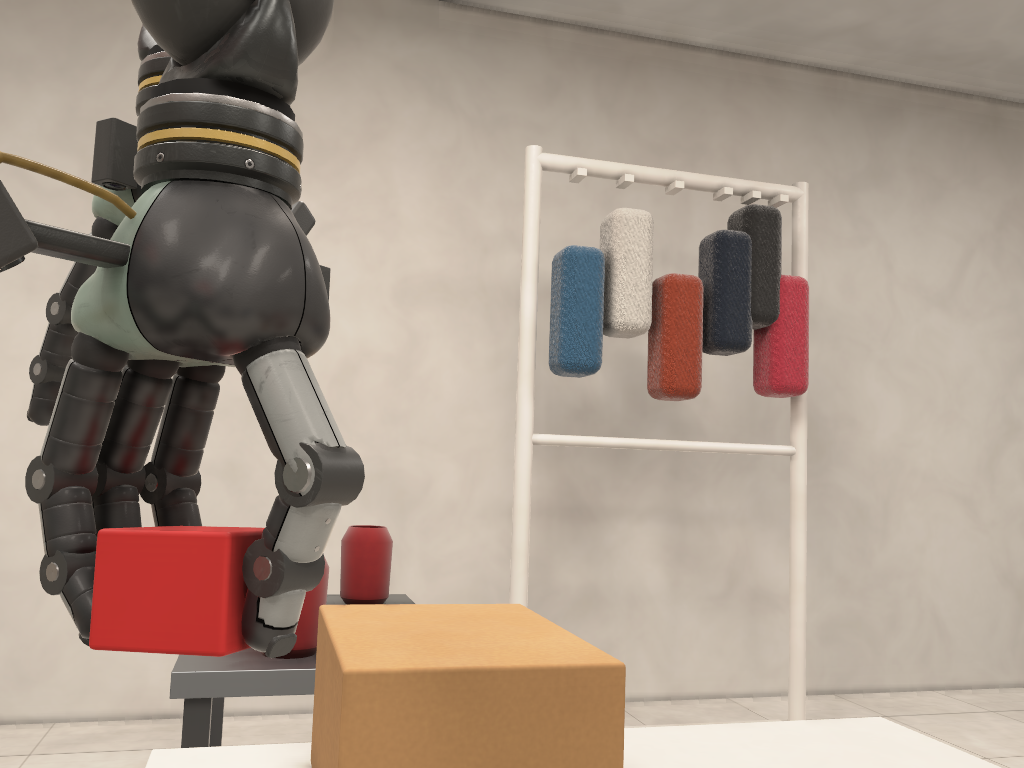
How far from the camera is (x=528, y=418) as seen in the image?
11.123 feet

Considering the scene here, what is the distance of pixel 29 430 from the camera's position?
363.5 centimetres

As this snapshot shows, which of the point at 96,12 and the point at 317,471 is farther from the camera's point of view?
the point at 96,12

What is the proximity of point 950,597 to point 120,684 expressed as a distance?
4105 millimetres

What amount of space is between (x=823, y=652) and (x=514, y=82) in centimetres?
324.7

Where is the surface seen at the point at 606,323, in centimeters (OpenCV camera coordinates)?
(36.7, -23.5, 345.4)

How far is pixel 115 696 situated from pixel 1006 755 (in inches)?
143.17

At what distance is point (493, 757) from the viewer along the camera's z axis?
0.66 meters

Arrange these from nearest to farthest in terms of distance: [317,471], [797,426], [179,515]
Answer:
1. [317,471]
2. [179,515]
3. [797,426]

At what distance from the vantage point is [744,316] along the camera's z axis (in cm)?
354.2

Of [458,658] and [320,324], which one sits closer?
[320,324]

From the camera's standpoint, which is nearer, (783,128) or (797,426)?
(797,426)

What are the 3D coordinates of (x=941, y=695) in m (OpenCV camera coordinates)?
(2.215, 1.606, 4.586)

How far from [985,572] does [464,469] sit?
2.95 metres

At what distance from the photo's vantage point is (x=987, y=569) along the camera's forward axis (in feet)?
15.86

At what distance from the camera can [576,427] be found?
4268 mm

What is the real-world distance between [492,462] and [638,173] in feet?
4.80

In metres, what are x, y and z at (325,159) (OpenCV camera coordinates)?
(-0.849, -1.022, 4.049)

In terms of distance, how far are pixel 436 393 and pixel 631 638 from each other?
4.921ft

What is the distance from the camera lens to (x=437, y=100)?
4214mm

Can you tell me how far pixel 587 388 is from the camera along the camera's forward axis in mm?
4299

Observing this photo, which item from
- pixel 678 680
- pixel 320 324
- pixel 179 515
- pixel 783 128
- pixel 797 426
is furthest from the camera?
pixel 783 128

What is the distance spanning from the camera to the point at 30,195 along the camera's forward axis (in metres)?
3.71
